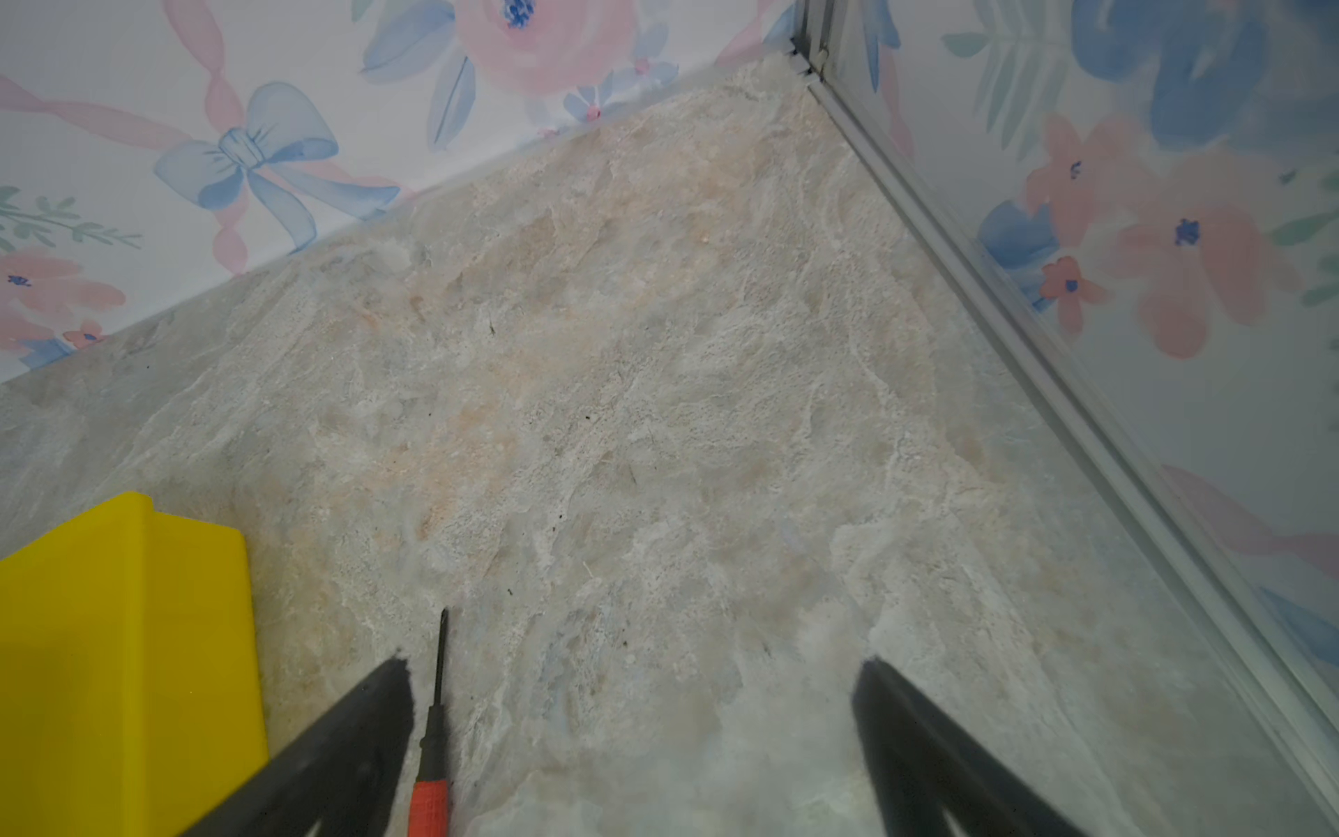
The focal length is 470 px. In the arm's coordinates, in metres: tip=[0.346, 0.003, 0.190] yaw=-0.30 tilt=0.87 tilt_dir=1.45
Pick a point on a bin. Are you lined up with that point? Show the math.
Bin: at (130, 653)
Spot straight below the gripper: (698, 645)
Offset right in the picture ≈ -0.285 m
Offset up in the picture ≈ -0.001 m
Picture right, in the arm's axes = (cos(yaw), sin(yaw)) = (cos(-0.30), sin(-0.30)) = (0.955, -0.296)
Picture up, in the arm's axes = (-sin(yaw), cos(yaw)) = (0.296, 0.955)
Move = offset right × picture right + offset up × picture up = -0.285 × (0.955, -0.296) + (-0.001) × (0.296, 0.955) = (-0.272, 0.083) m
Target = tip + move = (0.346, 0.003) + (-0.272, 0.083) = (0.074, 0.086) m
Distance to move = √((-0.272)² + 0.083²) = 0.284 m
Lined up (within 0.02 m)? 0.284 ≥ 0.02, so no
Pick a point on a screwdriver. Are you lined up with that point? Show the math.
Screwdriver: at (432, 754)
Spot straight below the gripper: (698, 645)
Offset right in the picture ≈ -0.149 m
Offset up in the picture ≈ -0.051 m
Picture right, in the arm's axes = (cos(yaw), sin(yaw)) = (cos(-0.30), sin(-0.30)) = (0.955, -0.296)
Picture up, in the arm's axes = (-sin(yaw), cos(yaw)) = (0.296, 0.955)
Move = offset right × picture right + offset up × picture up = -0.149 × (0.955, -0.296) + (-0.051) × (0.296, 0.955) = (-0.157, -0.005) m
Target = tip + move = (0.346, 0.003) + (-0.157, -0.005) = (0.189, -0.002) m
Distance to move = √((-0.157)² + (-0.005)²) = 0.157 m
Lined up (within 0.02 m)? 0.157 ≥ 0.02, so no
